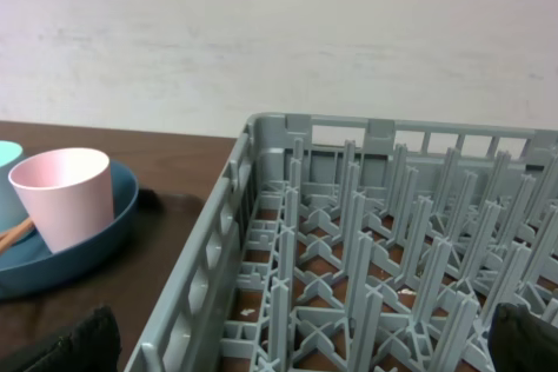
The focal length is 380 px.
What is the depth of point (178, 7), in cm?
53.6
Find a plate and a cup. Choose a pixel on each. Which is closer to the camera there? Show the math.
Plate: pixel (28, 270), depth ≈ 28.3 cm
Cup: pixel (80, 200), depth ≈ 31.3 cm
Depths: 28.3 < 31.3
Answer: plate
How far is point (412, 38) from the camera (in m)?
0.525
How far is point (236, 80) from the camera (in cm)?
58.0
